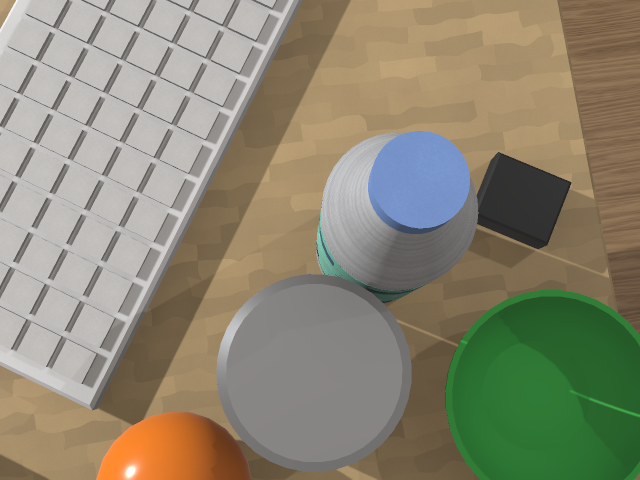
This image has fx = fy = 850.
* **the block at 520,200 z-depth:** 421 millimetres
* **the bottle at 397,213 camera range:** 256 millimetres
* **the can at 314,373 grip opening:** 73 millimetres
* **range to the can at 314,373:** 318 millimetres
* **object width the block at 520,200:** 40 millimetres
